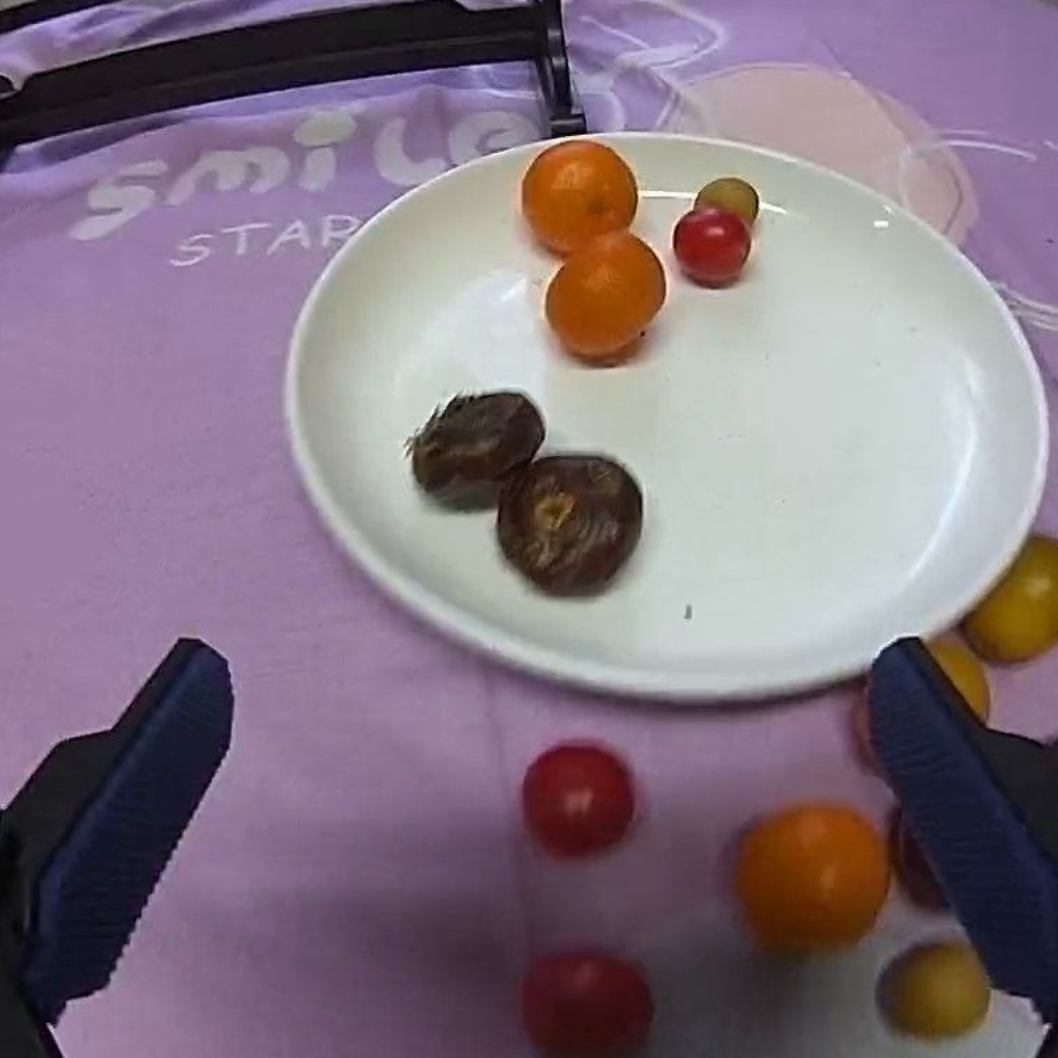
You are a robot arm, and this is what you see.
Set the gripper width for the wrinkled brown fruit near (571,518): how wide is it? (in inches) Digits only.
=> 1.6
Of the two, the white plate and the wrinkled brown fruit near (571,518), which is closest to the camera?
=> wrinkled brown fruit
